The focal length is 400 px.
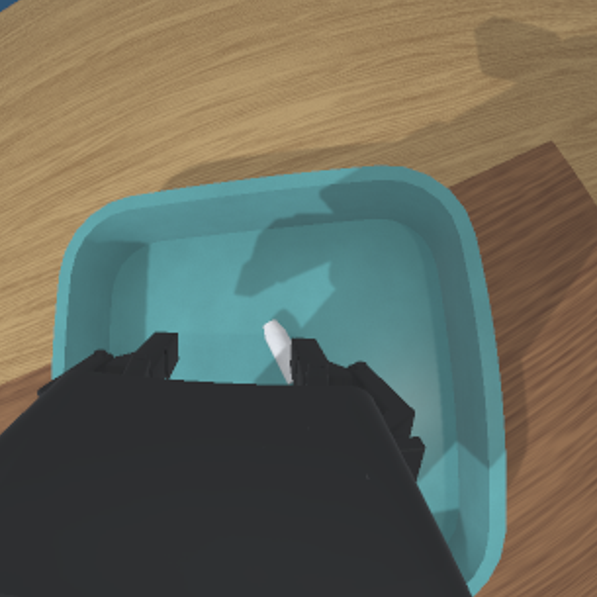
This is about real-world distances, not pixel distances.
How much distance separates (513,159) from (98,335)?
275mm

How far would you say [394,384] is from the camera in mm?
195

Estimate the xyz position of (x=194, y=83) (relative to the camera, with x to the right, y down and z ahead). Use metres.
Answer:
(-0.075, -0.159, 0.257)

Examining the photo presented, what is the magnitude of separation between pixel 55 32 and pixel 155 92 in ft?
0.670

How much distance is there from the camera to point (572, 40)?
0.246m

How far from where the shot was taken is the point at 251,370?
0.663 ft

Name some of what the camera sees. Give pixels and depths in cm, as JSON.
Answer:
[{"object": "tray", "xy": [321, 280], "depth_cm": 21.0}, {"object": "plug", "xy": [278, 347], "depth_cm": 19.3}]

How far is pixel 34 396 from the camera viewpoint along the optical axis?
20.9cm

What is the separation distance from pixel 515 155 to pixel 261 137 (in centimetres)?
16.9

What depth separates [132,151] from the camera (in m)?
0.246

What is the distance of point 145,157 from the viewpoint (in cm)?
24.4

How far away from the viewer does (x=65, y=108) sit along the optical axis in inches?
10.46

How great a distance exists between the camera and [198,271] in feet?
0.712

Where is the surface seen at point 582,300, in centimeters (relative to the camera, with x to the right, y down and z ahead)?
(17.1, 0.6, 19.7)
